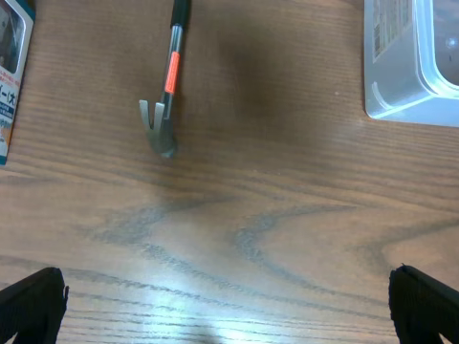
the black rounded tool handle at x=178, y=22 L-R distance from jaws = 47 millimetres to the left
end effector to the black rounded tool handle at x=178, y=22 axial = 209 millimetres
the long orange-red sticker left/right of gripper = left
the black rounded tool handle at x=178, y=22 above/below tool axis (wrist cam) = 71 millimetres up
gripper-frame vertical shift to the long orange-red sticker = 39 millimetres up
the long orange-red sticker approach depth from the gripper tips = 178 millimetres
